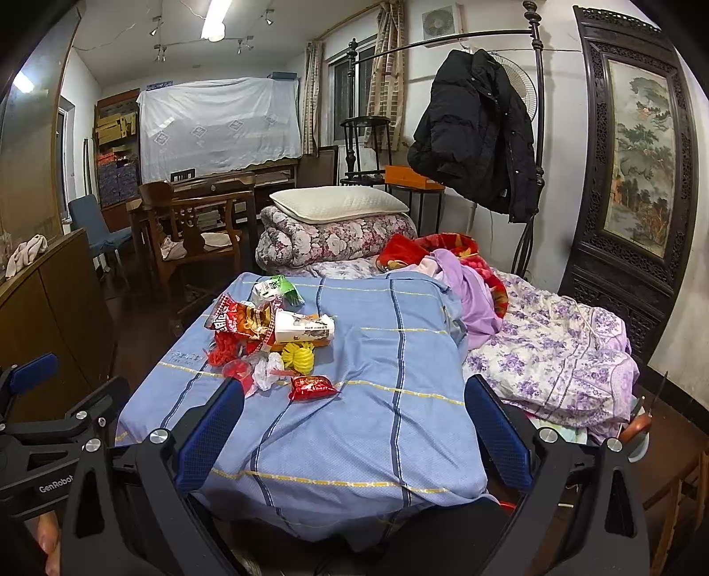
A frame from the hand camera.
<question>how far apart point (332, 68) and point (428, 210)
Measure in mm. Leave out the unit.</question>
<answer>2181</answer>
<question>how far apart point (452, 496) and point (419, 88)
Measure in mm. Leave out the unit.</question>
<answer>2209</answer>
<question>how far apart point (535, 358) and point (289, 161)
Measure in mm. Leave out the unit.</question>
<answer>3356</answer>
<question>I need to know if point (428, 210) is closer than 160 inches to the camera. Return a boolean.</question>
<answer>True</answer>
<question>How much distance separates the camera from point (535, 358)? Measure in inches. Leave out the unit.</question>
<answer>21.8</answer>
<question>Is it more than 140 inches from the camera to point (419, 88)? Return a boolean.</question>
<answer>False</answer>
